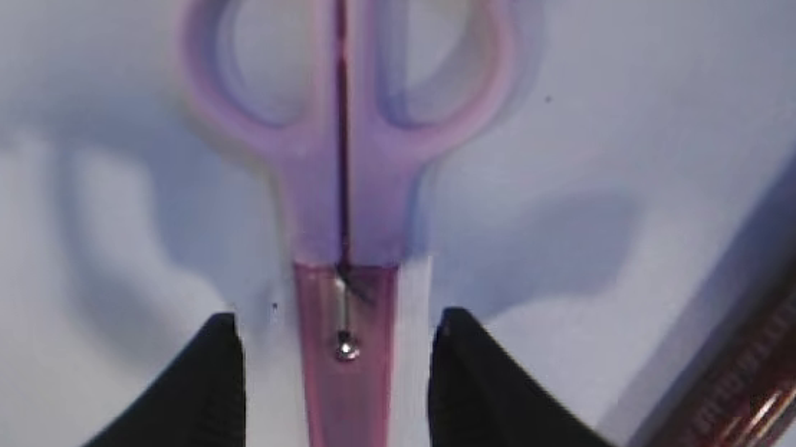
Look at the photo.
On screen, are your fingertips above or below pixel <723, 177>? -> below
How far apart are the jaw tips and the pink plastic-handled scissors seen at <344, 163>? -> ~2.9 centimetres
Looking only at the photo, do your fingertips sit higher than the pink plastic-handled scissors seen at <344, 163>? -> no
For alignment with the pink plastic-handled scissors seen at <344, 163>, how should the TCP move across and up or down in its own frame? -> 0.2 centimetres right; 2.7 centimetres up
